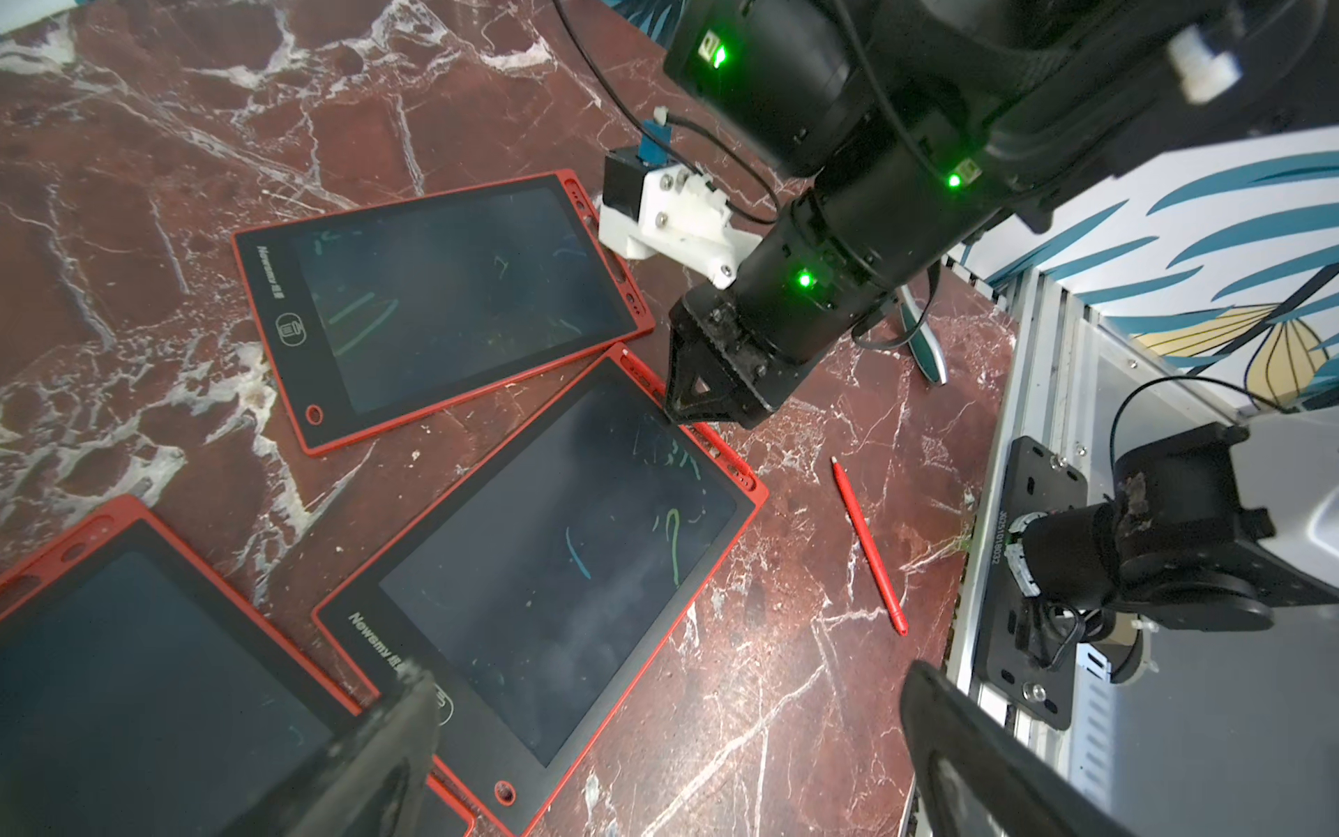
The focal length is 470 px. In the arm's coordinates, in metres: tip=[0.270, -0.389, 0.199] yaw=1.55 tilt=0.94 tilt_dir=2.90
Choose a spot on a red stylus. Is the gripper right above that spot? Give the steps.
Red stylus: pixel (844, 483)
Spot straight below the gripper: (571, 661)
Offset right in the image ≈ 0.187 m
Offset up in the image ≈ 0.108 m
Image right, in the arm's axes = (cos(yaw), sin(yaw)) = (cos(1.55), sin(1.55)) = (0.021, 1.000)
Image up, in the arm's axes = (-sin(yaw), cos(yaw)) = (-1.000, 0.021)
Move = offset right × image right + offset up × image up = 0.187 × (0.021, 1.000) + 0.108 × (-1.000, 0.021) = (-0.104, 0.189) m
New position = tip + move = (0.270, -0.389) + (-0.104, 0.189) = (0.166, -0.200) m
Distance to move = √((-0.104)² + 0.189²) = 0.216 m
Lined up (within 0.02 m)? 0.216 ≥ 0.02, so no
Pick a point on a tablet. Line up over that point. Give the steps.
Tablet: pixel (420, 300)
Spot straight below the gripper: (571, 661)
Offset right in the image ≈ -0.112 m
Offset up in the image ≈ 0.194 m
Image right, in the arm's axes = (cos(yaw), sin(yaw)) = (cos(1.55), sin(1.55)) = (0.021, 1.000)
Image up, in the arm's axes = (-sin(yaw), cos(yaw)) = (-1.000, 0.021)
Move = offset right × image right + offset up × image up = -0.112 × (0.021, 1.000) + 0.194 × (-1.000, 0.021) = (-0.196, -0.108) m
New position = tip + move = (0.270, -0.389) + (-0.196, -0.108) = (0.074, -0.497) m
Distance to move = √((-0.196)² + (-0.108)²) = 0.224 m
Lined up before moving (within 0.02 m)? 0.224 ≥ 0.02, so no
